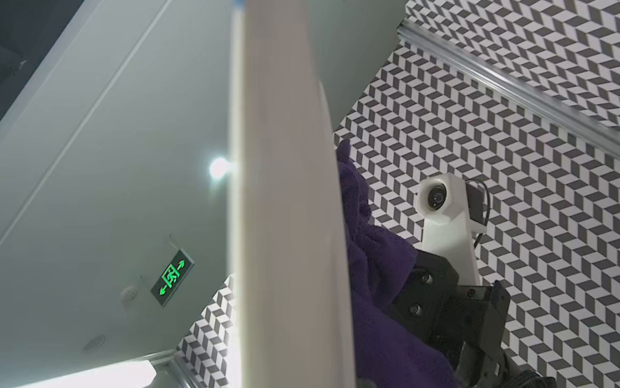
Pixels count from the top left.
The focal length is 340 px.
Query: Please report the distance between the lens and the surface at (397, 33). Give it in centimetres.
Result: 85.2cm.
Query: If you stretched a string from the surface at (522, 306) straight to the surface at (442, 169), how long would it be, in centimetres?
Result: 29.9cm.
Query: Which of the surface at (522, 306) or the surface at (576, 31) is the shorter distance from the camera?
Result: The surface at (576, 31).
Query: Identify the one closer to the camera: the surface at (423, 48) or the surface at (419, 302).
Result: The surface at (419, 302).
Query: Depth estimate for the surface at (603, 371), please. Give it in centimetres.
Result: 61.2cm.
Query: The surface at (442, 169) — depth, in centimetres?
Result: 77.5cm.
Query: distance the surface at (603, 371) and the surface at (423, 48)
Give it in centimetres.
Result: 70.5cm.
